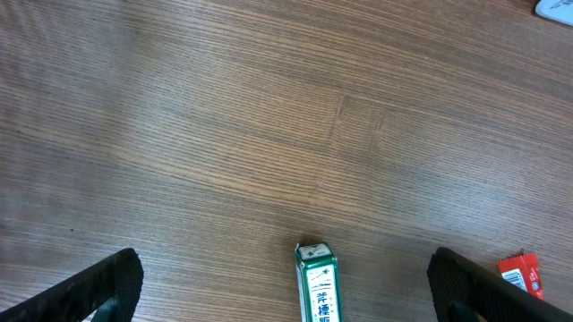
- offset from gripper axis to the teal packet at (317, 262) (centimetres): 2.4 to the right; 9.5 down
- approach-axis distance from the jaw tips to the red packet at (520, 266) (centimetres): 13.0
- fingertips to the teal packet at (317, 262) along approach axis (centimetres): 9.5
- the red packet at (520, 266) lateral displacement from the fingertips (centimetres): 22.1 to the right
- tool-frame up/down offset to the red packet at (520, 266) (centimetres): 13.7 down
